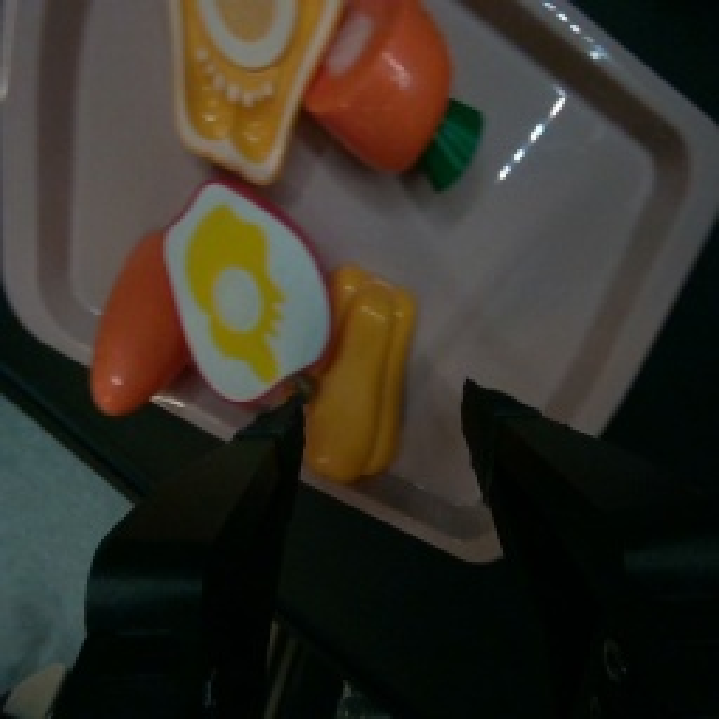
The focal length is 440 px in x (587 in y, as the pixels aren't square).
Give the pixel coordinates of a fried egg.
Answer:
(234, 290)

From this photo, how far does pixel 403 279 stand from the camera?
0.175 m

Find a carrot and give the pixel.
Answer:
(391, 71)

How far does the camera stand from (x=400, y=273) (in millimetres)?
175
